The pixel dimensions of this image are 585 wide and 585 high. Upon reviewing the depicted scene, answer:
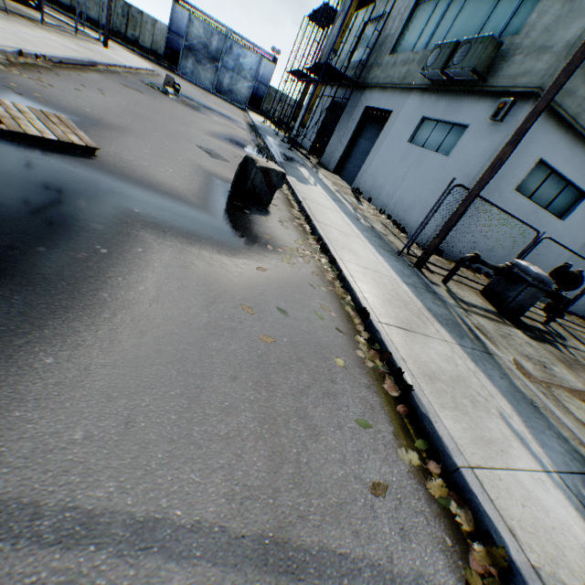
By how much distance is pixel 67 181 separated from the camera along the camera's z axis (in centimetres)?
379

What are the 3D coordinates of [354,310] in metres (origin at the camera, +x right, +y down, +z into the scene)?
(0.92, 0.27, 4.38)

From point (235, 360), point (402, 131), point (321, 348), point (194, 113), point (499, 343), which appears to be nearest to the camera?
point (235, 360)

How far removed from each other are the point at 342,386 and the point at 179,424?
1.62 meters

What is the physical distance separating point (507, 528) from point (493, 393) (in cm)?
202

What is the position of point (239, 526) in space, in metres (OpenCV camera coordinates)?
(-0.30, 1.31, 1.64)

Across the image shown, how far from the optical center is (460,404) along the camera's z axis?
3297 millimetres

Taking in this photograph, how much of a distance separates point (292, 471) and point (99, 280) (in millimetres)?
2302

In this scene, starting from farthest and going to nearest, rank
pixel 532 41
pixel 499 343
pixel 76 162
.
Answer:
pixel 532 41
pixel 499 343
pixel 76 162

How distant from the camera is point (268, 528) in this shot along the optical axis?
66.6 inches

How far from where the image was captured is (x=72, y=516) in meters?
1.38

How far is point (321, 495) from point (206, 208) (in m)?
4.57

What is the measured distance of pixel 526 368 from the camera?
17.2 ft

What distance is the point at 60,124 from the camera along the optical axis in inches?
189

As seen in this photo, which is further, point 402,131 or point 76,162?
point 402,131

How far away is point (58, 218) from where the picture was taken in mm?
3111

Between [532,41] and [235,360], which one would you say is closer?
[235,360]

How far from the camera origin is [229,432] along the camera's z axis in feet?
6.73

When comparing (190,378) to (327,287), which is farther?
(327,287)

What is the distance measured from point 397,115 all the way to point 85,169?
544 inches

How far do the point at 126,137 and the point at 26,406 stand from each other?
6532 mm

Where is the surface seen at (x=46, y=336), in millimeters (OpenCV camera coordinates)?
(-1699, 306, 2018)

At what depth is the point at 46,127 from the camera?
175 inches
